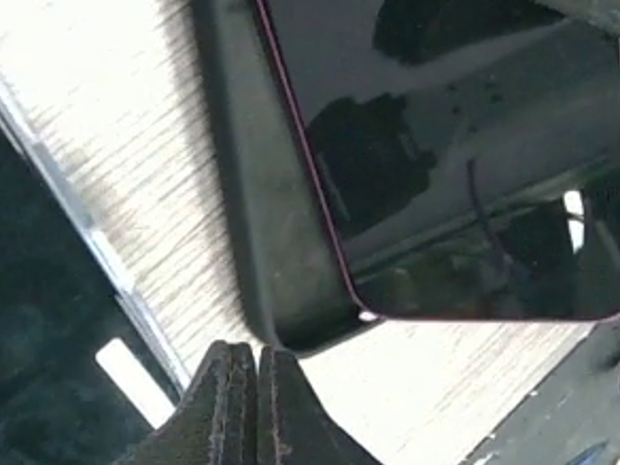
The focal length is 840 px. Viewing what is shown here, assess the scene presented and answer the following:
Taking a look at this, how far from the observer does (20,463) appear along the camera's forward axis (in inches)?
6.88

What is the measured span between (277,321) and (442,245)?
4.8 cm

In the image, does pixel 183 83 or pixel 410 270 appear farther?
pixel 410 270

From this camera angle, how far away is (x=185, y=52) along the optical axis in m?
0.176

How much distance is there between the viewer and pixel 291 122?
0.190 meters

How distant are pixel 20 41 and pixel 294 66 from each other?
0.185 feet

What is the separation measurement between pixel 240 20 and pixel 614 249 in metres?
0.095

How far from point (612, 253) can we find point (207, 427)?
0.119m

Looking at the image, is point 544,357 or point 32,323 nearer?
point 32,323

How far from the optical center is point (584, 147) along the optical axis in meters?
0.172

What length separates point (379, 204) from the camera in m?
0.196

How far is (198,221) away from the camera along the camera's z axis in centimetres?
19.3

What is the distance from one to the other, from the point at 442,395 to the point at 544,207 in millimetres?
109

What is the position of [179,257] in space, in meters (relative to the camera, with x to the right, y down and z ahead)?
(-0.030, 0.006, 0.193)

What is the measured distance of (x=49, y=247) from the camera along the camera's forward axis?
161 millimetres

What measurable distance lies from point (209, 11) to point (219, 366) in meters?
0.080

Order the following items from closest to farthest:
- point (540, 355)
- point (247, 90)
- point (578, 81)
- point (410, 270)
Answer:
1. point (578, 81)
2. point (247, 90)
3. point (410, 270)
4. point (540, 355)

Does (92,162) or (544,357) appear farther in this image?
(544,357)

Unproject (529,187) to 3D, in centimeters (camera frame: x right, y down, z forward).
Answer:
(4.7, -0.9, 18.2)

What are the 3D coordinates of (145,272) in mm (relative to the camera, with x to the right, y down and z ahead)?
(-38, 9, 189)

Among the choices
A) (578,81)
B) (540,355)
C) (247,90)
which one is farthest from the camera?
(540,355)

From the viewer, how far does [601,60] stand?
160 millimetres

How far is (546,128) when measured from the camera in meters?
0.172
